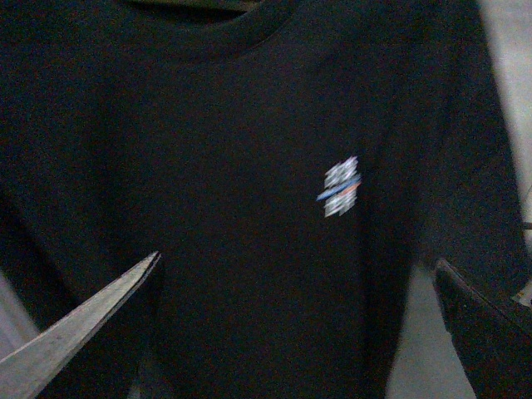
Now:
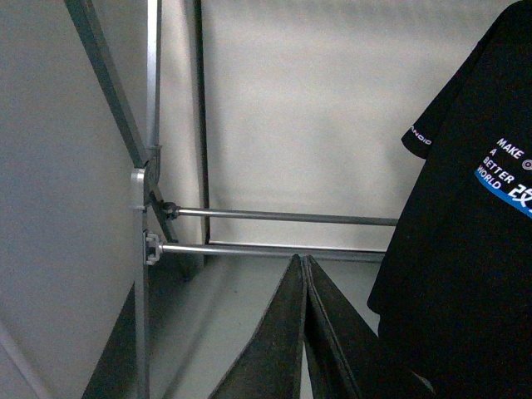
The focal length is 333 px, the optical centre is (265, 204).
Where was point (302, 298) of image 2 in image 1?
on the gripper
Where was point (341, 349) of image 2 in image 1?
on the gripper
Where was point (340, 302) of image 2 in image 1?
on the gripper
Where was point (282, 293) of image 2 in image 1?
on the gripper
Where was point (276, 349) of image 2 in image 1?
on the gripper
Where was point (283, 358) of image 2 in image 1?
on the gripper
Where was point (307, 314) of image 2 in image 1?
on the gripper
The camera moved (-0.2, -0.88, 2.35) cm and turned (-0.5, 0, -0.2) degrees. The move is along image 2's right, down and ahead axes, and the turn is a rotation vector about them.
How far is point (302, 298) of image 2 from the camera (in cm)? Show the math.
In image 1: it moves with the camera, so can't triangulate
Estimated depth ≈ 8.0 cm
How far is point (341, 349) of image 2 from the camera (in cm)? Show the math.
In image 1: it moves with the camera, so can't triangulate
Estimated depth ≈ 6.6 cm
